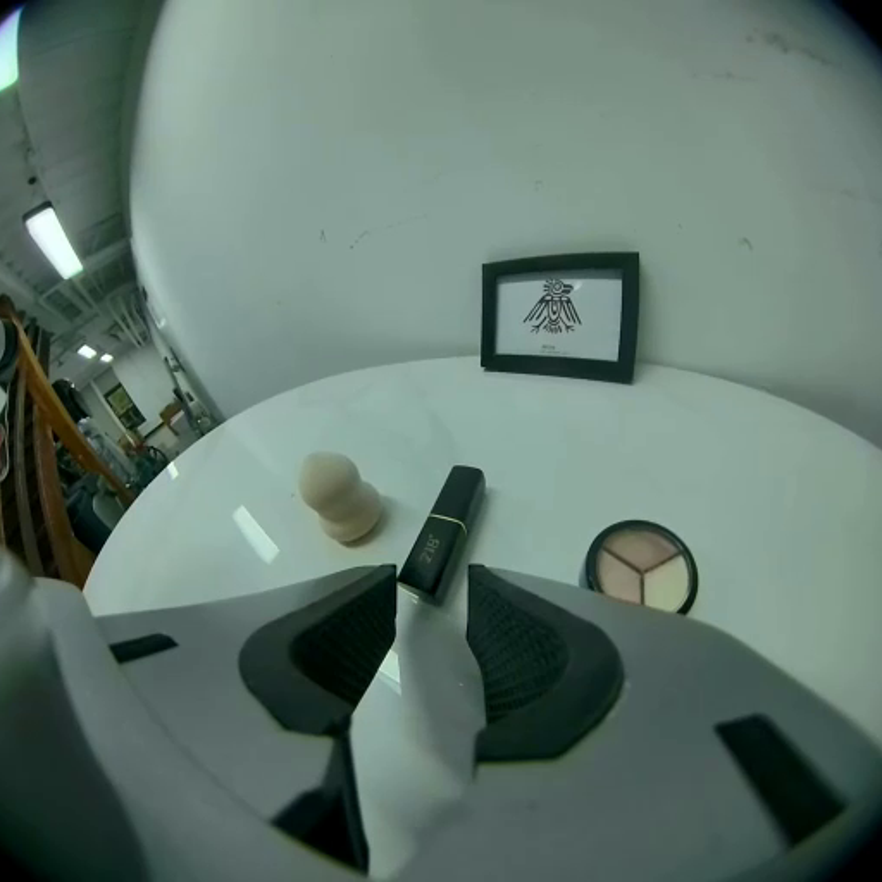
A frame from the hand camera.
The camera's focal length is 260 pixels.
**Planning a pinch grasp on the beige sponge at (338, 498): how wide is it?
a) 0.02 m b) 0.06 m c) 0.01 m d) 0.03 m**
d

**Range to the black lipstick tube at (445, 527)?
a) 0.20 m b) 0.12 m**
b

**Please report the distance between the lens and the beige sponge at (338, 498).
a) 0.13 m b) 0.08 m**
a

